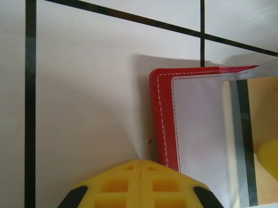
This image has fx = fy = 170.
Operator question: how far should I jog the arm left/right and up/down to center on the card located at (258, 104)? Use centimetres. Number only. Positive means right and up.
7.6, 2.4

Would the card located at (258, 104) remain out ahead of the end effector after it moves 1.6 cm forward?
yes

